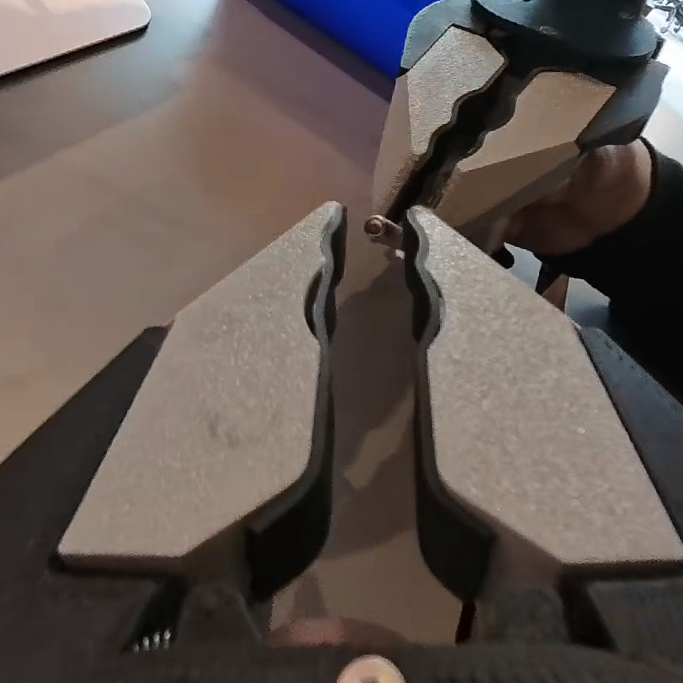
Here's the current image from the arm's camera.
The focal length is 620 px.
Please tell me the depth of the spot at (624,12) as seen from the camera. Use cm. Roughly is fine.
Approximately 22 centimeters.
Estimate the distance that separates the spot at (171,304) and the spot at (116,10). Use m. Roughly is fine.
About 0.21 meters apart.
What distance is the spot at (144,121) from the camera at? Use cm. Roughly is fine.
Approximately 29 centimeters.
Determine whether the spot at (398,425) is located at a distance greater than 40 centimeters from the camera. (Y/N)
N
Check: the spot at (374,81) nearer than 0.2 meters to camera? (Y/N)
N
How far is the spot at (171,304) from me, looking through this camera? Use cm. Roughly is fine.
Somewhere near 24 centimeters.
